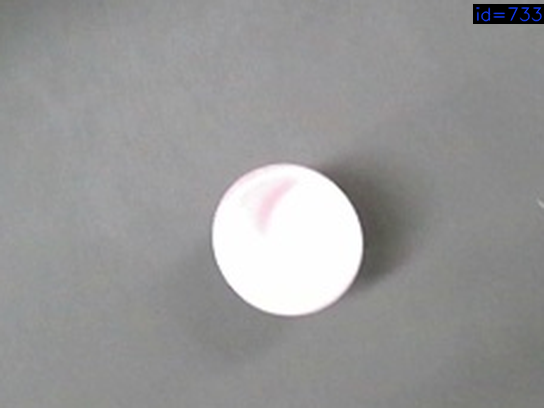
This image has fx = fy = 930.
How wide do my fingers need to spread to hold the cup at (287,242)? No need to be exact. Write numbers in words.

Eighty-seven millimetres.

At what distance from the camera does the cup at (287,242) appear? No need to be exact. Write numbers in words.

Five hundred thirty-seven millimetres.

